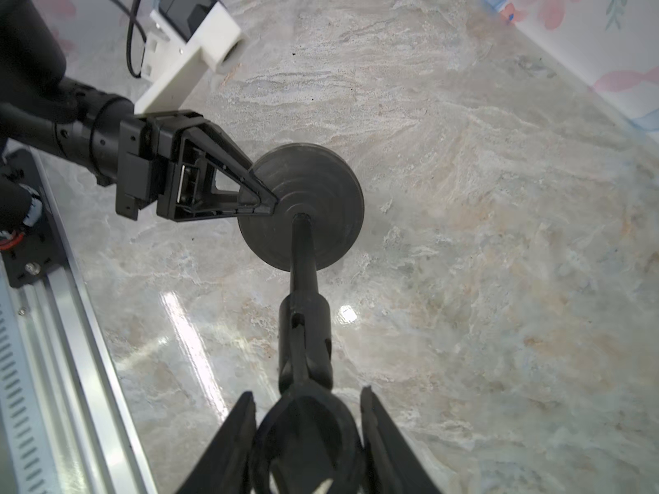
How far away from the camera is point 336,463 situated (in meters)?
0.074

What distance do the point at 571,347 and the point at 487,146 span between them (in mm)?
250

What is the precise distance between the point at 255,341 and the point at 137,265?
183mm

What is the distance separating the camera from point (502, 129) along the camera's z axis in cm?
40.6

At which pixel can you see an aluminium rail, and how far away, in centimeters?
[41,342], 31.5 centimeters

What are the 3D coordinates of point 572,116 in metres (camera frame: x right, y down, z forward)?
(0.340, -0.172, 0.413)

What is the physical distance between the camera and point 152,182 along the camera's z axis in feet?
0.595

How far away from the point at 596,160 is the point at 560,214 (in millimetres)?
96

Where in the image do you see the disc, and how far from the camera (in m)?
(309, 192), 0.228 m

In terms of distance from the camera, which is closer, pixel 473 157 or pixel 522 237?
pixel 522 237

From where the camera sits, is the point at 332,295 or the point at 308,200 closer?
the point at 308,200

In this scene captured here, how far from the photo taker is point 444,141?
0.399m

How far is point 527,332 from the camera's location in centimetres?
33.1

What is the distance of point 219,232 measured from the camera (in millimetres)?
359

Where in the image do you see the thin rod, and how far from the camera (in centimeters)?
[303,256], 17.1 centimeters

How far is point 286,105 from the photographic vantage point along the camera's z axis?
1.362ft

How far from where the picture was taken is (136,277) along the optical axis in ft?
1.118

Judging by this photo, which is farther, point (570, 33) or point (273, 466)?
point (570, 33)

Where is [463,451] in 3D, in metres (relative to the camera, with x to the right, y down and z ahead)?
(0.138, 0.198, 0.297)

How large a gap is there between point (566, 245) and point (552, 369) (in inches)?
5.57
